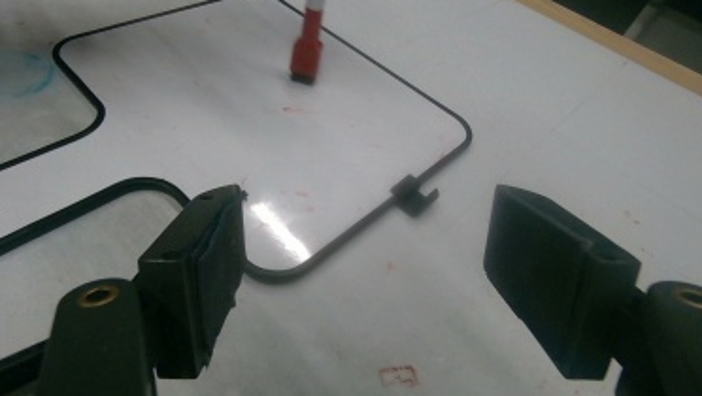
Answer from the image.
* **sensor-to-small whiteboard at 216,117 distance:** 21.2 centimetres
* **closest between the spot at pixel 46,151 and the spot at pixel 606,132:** The spot at pixel 46,151
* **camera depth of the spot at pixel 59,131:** 19.3 centimetres
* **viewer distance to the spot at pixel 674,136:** 28.8 centimetres
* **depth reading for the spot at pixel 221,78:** 23.4 centimetres
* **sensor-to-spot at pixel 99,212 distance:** 16.8 centimetres
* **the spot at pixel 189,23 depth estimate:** 26.4 centimetres
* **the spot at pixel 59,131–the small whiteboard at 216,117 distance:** 7.4 centimetres
